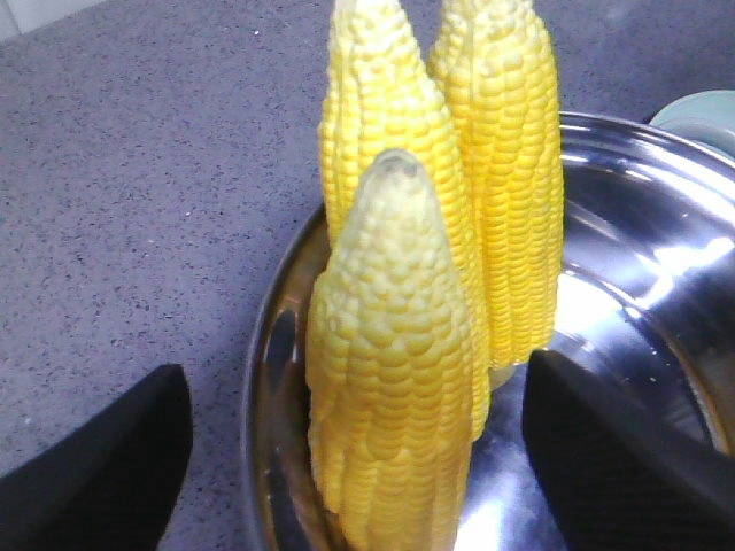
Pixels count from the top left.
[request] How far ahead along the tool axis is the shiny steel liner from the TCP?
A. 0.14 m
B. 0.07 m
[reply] A
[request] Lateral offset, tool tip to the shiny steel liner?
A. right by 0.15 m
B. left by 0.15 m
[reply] A
